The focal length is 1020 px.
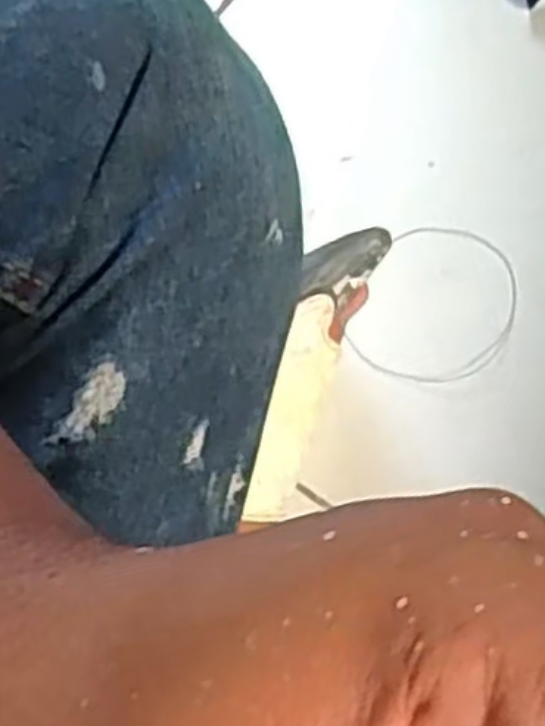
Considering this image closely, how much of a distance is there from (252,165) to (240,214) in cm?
1.8

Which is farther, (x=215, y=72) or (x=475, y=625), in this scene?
(x=215, y=72)

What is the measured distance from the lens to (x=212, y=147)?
322 millimetres

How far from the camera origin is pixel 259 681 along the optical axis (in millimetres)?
116

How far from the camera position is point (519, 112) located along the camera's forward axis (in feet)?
1.901

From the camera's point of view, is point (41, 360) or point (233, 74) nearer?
point (41, 360)

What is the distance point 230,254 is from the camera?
0.323m

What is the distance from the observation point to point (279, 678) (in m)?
0.116

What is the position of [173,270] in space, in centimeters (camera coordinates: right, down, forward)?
(-2.9, -2.8, 31.0)

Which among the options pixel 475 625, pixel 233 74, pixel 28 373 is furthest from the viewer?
pixel 233 74

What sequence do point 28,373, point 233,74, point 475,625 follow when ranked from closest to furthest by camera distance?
1. point 475,625
2. point 28,373
3. point 233,74

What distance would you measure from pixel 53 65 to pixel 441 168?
1.010ft

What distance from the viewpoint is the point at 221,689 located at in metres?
0.118

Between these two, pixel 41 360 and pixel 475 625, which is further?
pixel 41 360

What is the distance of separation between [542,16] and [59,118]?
0.396 m

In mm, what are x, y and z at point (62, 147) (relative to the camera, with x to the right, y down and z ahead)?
(-59, -61, 298)

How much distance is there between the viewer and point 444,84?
580 mm

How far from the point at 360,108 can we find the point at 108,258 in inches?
12.31

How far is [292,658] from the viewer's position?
11.6 cm

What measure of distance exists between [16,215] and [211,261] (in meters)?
0.059

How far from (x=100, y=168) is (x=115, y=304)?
3.9 centimetres

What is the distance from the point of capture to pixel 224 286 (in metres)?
0.321

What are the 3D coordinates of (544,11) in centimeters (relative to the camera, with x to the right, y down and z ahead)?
(16.1, -20.8, 59.9)
